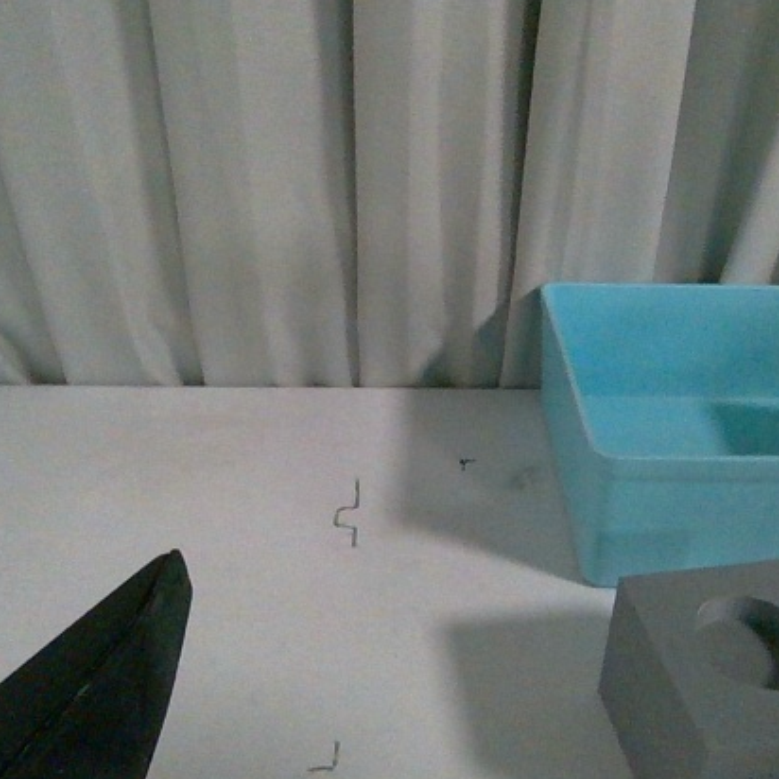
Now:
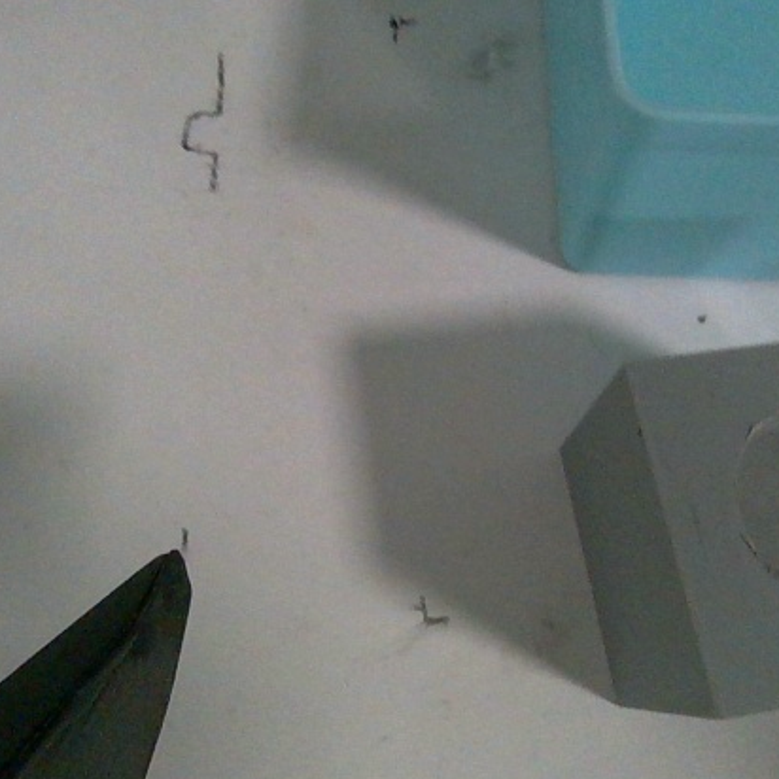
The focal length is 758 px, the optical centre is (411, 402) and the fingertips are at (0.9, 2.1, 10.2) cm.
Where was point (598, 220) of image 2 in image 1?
[599, 537]
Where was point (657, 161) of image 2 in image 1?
[626, 489]
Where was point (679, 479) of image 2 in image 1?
[662, 630]
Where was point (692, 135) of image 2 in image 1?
[643, 469]
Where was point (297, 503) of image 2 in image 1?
[416, 725]
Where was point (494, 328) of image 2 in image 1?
[542, 616]
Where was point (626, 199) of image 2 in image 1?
[613, 518]
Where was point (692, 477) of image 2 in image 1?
[670, 629]
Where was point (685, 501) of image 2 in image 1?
[670, 646]
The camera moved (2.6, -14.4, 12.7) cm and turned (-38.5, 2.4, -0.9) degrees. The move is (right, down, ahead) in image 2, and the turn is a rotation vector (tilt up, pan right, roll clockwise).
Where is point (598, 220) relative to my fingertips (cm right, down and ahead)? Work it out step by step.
In image 1: (599, 537)
Lens distortion: small
With the camera's turn undone = (599, 537) rotated by (38.5, -2.4, 0.9) degrees = (586, -3)
Disparity in y = -3 − 220 = -223 px
Pixels from centre = -3 − 402 = -405 px
Depth = (focal length × move down − pixels from centre × move ahead) / disparity = (758 × (-14.4) − (-405) × 12.7) / (-223) = (-10915.2 − (-5143.5)) / (-223) = -5771.7 / (-223) = 25.9 cm
Right of the camera = (x − centre x) × depth / focal length = (598 − 411) × 25.9 / 758 = 6.4 cm
Down from the camera = (y − centre y) × depth / focal length = (220 − 402) × 25.9 / 758 = -6.2 cm
Offset = (right, down, depth) − fingertips = (6.4, -6.2, 25.9) − (0.9, 2.1, 10.2) = (5.5, -8.3, 15.7) cm
Between the fingers? no
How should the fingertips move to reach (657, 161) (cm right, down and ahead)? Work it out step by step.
In image 1: (626, 489)
Lens distortion: small
With the camera's turn undone = (626, 489) rotated by (38.5, -2.4, 0.9) degrees = (627, -64)
Disparity in y = -64 − 161 = -225 px
Pixels from centre = -64 − 402 = -466 px
Depth = (focal length × move down − pixels from centre × move ahead) / disparity = (758 × (-14.4) − (-466) × 12.7) / (-225) = (-10915.2 − (-5918.2)) / (-225) = -4997 / (-225) = 22.2 cm
Right of the camera = (x − centre x) × depth / focal length = (657 − 411) × 22.2 / 758 = 7.2 cm
Down from the camera = (y − centre y) × depth / focal length = (161 − 402) × 22.2 / 758 = -7.1 cm
Offset = (right, down, depth) − fingertips = (7.2, -7.1, 22.2) − (0.9, 2.1, 10.2) = (6.3, -9.2, 12.0) cm
Between the fingers? no
